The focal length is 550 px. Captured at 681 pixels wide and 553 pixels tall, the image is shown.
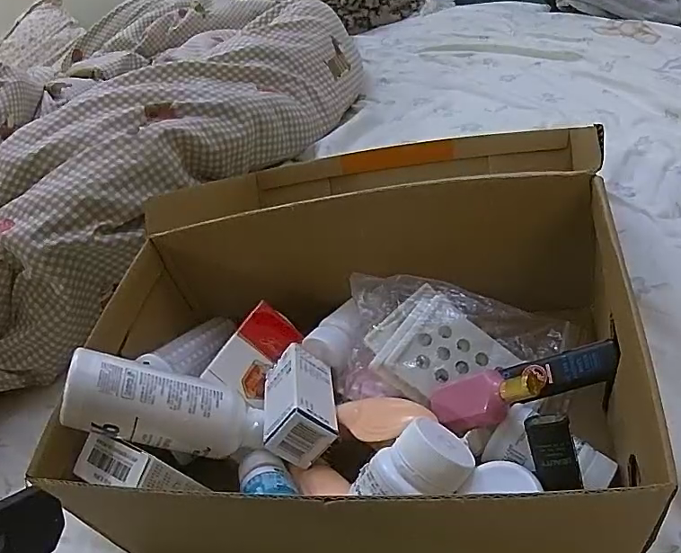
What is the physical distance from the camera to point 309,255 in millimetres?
341

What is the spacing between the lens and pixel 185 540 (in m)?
0.240

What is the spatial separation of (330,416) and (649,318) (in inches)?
7.82

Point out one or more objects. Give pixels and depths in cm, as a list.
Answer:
- large white bottle [154, 396]: 24.7 cm
- crumpled checked duvet [27, 202]: 39.5 cm
- open cardboard box [340, 536]: 20.0 cm
- pink bottle [477, 396]: 23.9 cm

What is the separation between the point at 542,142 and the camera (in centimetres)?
43.3

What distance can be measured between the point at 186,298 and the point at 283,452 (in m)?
0.167

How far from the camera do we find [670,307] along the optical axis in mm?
298

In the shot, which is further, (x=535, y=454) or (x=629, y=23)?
(x=629, y=23)

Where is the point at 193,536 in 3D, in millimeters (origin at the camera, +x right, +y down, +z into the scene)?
(-72, 115, 231)

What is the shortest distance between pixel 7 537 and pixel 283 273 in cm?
25.9

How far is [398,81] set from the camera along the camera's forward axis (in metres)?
0.736

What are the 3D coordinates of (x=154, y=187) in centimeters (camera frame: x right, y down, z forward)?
(-15.4, -7.9, 44.0)

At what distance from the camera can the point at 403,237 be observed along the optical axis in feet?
1.047

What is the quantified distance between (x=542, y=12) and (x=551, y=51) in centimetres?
25.6

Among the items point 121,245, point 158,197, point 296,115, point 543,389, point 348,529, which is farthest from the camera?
point 296,115

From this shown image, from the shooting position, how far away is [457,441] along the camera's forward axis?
8.58 inches

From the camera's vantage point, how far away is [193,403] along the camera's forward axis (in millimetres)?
256

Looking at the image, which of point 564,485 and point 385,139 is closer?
point 564,485
